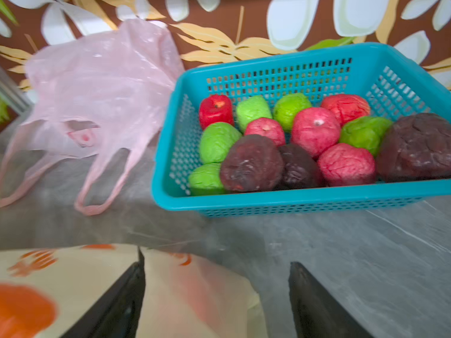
toward the red apple seen at [215, 111], the camera-relative depth direction for the orange-print bag seen at [119, 290]: farther
Side of the orange-print bag seen at [119, 290] the gripper is on (as seen in the image): right
the teal basket seen at [368, 70] is the destination; in depth from the camera, the orange-print bag seen at [119, 290] goes farther
Carrying the teal basket seen at [368, 70] to the plastic bag seen at [104, 79] means a horizontal move to the left in the frame.
direction to move the red apple seen at [215, 111] to reach the plastic bag seen at [104, 79], left or right: left
the orange-print bag seen at [119, 290] is the destination; in depth from the camera, the plastic bag seen at [104, 79] goes closer
The orange-print bag seen at [119, 290] is the target; the vertical direction the red apple seen at [215, 111] needs to travel in the image is down.
